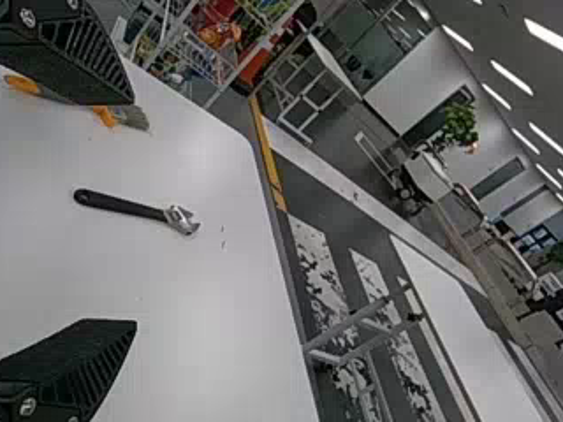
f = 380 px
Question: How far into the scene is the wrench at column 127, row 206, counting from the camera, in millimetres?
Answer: 527 mm.

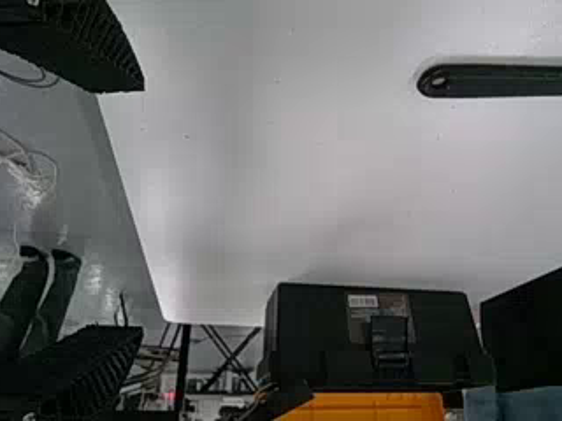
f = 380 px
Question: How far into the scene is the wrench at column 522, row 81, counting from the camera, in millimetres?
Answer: 239 mm.

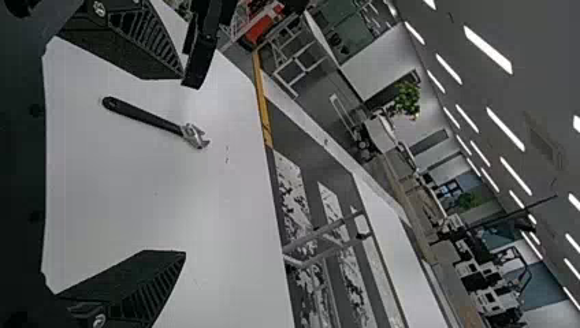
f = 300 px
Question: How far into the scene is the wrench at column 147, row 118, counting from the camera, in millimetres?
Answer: 474 mm.

